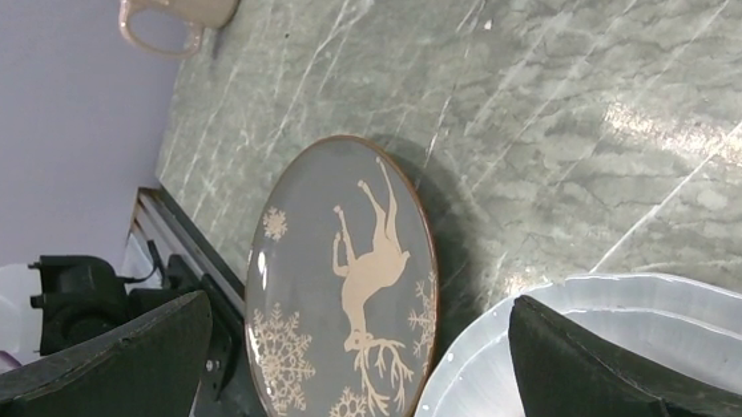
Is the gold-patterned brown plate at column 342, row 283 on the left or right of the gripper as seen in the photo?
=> left
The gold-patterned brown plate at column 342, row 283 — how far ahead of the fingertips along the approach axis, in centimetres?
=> 12.3
